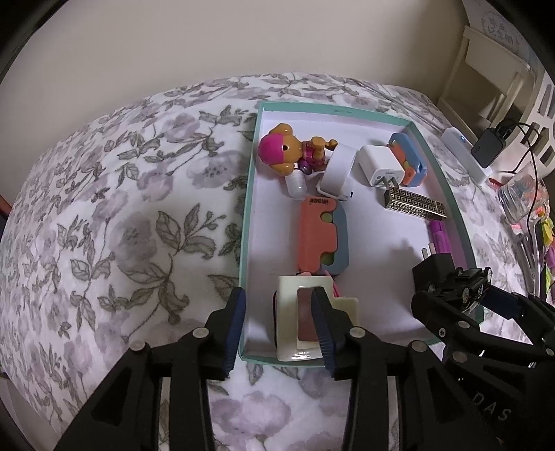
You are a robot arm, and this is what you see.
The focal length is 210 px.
The distance between the lens and the toy dog at (284,149) is 7.1 inches.
The surface at (319,152) is at a depth of 7.0 inches.
Taking depth into account, the toy dog at (284,149) and the teal-rimmed white box at (248,215) are 2.7 inches apart.
Measured from the camera, the surface at (162,156) sits behind the surface at (364,238) by 2.3 inches.
